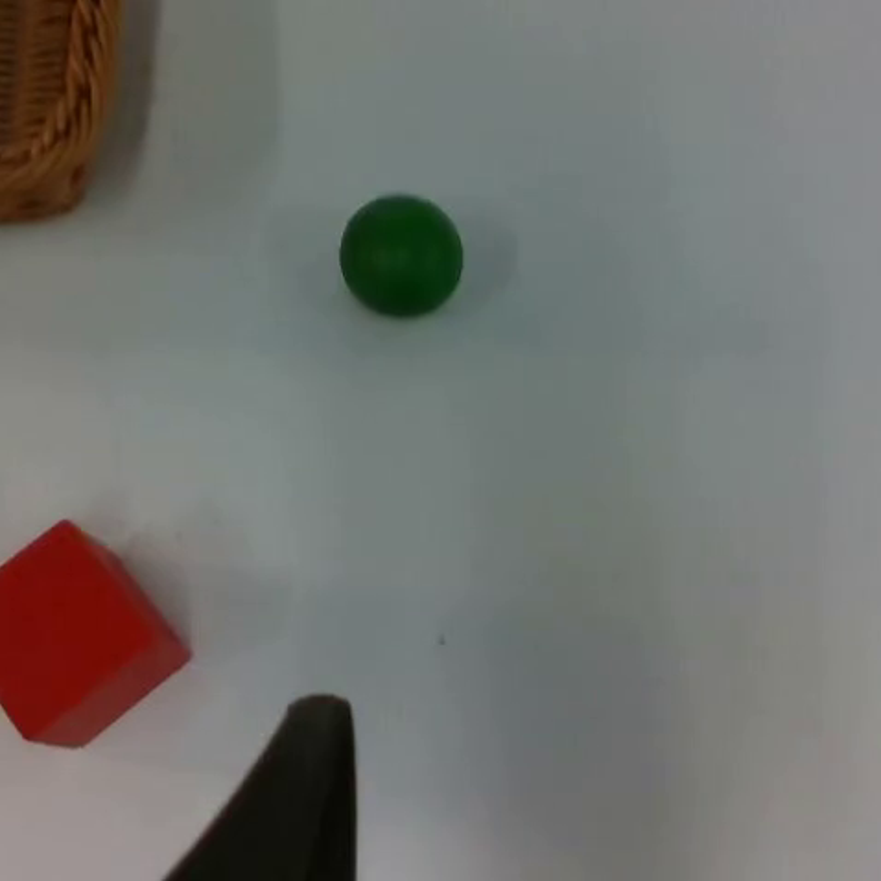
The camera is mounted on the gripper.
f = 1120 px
- If the red cube at (x=59, y=631) and the green ball swapped places, on which side of the red cube at (x=59, y=631) would the green ball then be in the image, left or right?
- left
- With only leftward moves allowed in the camera's view, which of the green ball or the red cube at (x=59, y=631) should be moved to close the gap between them?
- the green ball
- In top-left-origin pixel coordinates, is the y of the red cube at (x=59, y=631) minus the y of the green ball negative or positive?
- positive
- If you swept your eyes up from the bottom edge of the picture, which of the green ball or the red cube at (x=59, y=631) would you come to first?
- the red cube
